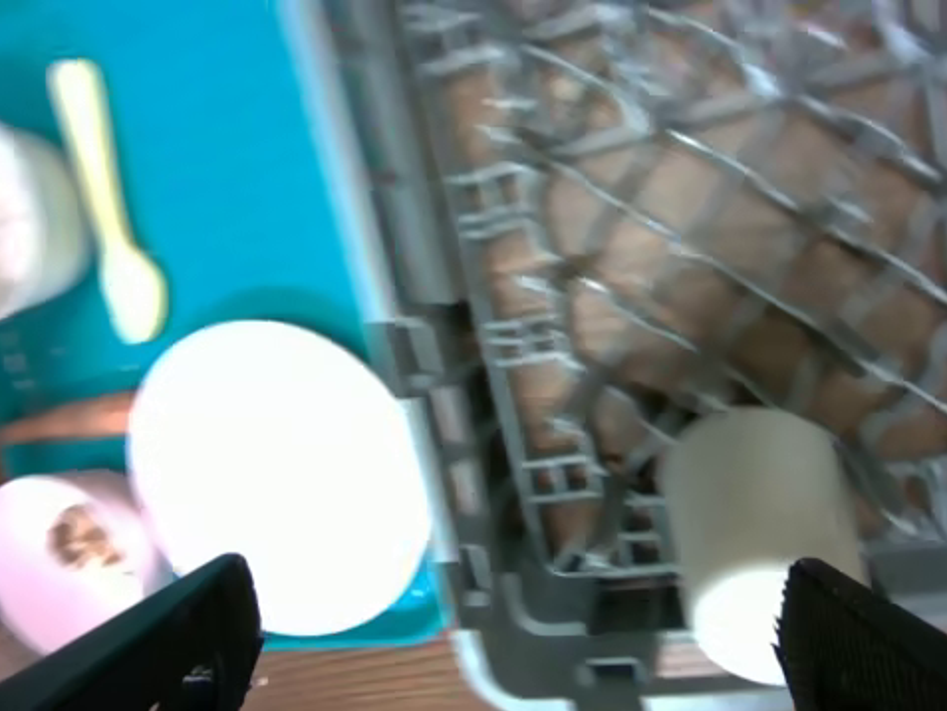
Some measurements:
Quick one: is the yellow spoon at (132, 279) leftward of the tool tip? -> yes
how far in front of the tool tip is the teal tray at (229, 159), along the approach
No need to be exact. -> 0.29 metres
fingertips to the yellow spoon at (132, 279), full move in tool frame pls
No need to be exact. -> 0.22 metres left, then 0.04 metres down, then 0.28 metres forward
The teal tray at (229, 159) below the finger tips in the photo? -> no
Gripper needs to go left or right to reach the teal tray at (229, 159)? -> left
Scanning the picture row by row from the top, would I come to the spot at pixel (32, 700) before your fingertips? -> no
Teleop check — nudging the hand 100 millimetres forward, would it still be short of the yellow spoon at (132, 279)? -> yes
